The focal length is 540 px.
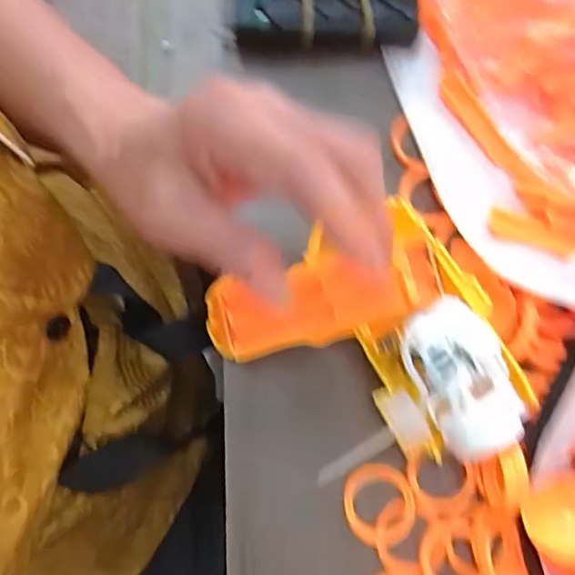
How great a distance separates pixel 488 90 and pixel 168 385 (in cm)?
27.1

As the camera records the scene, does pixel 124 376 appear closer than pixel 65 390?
No

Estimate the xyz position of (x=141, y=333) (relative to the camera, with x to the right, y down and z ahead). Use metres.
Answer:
(-0.088, 0.028, 0.326)

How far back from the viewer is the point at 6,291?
0.21 m

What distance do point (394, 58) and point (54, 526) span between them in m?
0.34

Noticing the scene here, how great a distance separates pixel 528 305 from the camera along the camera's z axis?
10.80 inches

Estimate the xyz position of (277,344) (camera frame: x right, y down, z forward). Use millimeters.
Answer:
(-5, 29, 275)

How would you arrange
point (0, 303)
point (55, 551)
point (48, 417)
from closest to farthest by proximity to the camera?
point (0, 303) → point (48, 417) → point (55, 551)

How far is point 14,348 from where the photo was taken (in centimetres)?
21.4

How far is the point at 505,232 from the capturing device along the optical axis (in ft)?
0.97

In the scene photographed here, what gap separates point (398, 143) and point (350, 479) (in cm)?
19.0

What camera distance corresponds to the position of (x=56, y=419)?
0.784 ft

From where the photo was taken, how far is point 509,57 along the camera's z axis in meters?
0.31

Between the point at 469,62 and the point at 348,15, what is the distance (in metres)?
0.07

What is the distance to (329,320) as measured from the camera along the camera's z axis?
271 millimetres

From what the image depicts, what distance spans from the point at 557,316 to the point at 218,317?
18.0 centimetres

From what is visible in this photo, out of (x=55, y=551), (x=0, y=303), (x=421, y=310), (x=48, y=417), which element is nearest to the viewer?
(x=0, y=303)

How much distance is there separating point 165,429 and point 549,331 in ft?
0.78

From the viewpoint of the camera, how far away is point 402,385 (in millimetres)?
265

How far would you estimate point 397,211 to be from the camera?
0.911 ft

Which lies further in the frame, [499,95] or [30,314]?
[499,95]

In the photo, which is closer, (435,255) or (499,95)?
(435,255)

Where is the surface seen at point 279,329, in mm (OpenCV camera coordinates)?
(-4, 21, 273)
